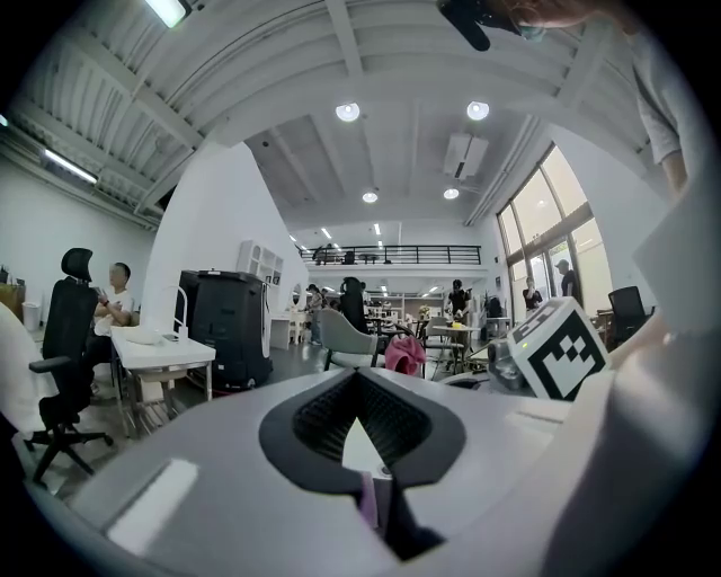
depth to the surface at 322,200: 718.9 centimetres
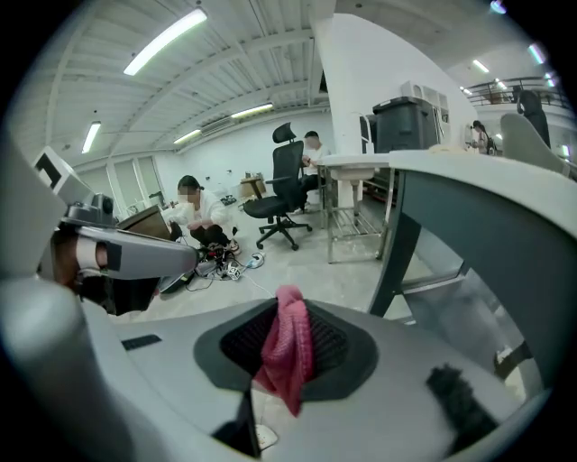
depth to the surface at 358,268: 96.0 centimetres
